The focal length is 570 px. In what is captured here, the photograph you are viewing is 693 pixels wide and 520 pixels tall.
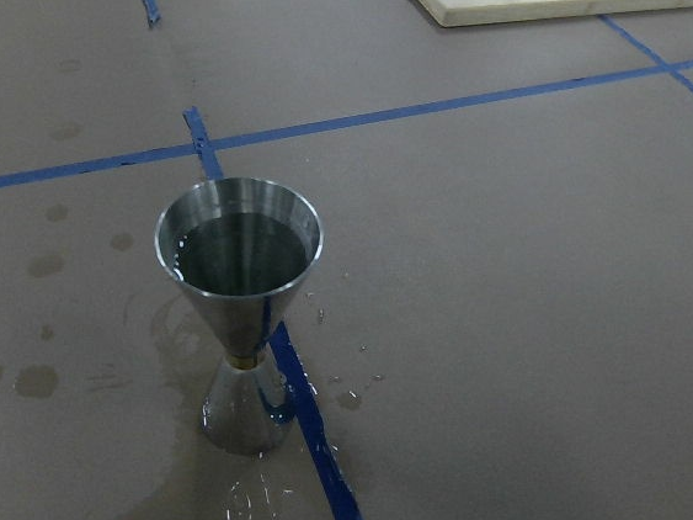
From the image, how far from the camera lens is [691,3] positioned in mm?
573

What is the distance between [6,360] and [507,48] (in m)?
0.429

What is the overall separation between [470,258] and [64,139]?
0.256 metres

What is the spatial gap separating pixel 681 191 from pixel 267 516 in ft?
1.103

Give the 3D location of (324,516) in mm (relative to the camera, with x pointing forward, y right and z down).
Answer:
(229, -9, 102)

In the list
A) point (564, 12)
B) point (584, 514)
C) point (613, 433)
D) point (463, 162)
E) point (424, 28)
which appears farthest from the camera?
point (564, 12)

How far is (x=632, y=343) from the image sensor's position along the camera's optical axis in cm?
29.9

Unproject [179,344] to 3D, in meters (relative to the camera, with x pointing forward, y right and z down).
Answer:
(0.271, -0.079, 0.040)

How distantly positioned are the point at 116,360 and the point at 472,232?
20.5 cm

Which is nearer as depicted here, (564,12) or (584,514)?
(584,514)

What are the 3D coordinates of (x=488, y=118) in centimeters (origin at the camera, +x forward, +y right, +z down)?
(41.4, 10.3, -10.2)

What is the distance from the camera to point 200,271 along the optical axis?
0.601 feet

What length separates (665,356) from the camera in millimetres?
296

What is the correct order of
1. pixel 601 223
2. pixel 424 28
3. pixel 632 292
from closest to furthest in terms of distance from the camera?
pixel 632 292 → pixel 601 223 → pixel 424 28

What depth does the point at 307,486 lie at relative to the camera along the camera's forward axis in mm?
236

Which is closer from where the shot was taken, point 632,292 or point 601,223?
point 632,292

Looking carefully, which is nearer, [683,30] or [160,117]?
[160,117]

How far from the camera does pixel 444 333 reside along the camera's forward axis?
0.291 meters

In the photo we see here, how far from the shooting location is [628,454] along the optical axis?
259 millimetres

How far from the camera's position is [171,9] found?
46.5 centimetres

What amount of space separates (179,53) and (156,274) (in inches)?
8.19

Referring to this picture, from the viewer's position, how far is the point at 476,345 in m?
0.288

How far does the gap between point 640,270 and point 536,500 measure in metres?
0.162
